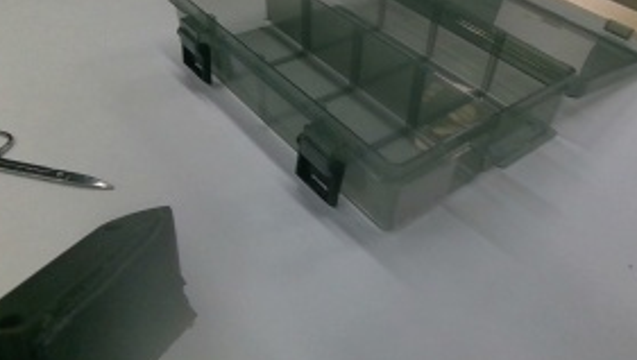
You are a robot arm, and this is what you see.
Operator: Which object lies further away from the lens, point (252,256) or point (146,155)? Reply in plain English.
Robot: It would be point (146,155).
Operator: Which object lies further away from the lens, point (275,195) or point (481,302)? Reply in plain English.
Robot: It would be point (275,195).
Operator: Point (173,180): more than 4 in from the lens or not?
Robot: yep
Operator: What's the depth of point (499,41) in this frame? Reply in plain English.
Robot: 10.7 in from the camera.
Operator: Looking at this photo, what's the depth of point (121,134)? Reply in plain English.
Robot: Close to 10.3 in.
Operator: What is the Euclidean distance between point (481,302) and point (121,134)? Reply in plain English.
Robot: About 7.6 in apart.
